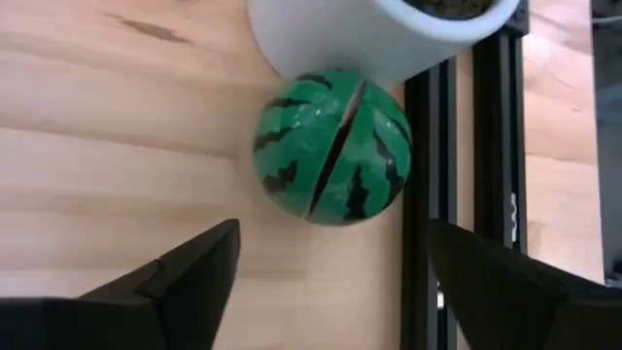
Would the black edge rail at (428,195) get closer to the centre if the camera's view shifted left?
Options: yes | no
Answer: no
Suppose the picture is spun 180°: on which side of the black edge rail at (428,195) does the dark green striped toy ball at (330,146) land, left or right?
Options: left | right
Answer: right
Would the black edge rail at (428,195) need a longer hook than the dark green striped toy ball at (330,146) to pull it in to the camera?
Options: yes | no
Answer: yes
